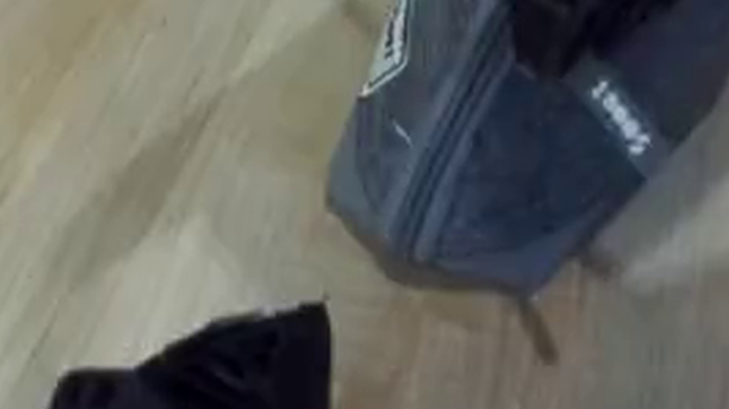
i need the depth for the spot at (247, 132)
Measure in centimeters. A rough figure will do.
34 cm

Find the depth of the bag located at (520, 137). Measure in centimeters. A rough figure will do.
26 cm

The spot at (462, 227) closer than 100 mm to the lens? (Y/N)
N

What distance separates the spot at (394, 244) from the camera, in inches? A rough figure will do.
11 in

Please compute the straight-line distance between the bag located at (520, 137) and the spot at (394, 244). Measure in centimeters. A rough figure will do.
5 cm

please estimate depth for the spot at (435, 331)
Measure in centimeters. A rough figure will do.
30 cm

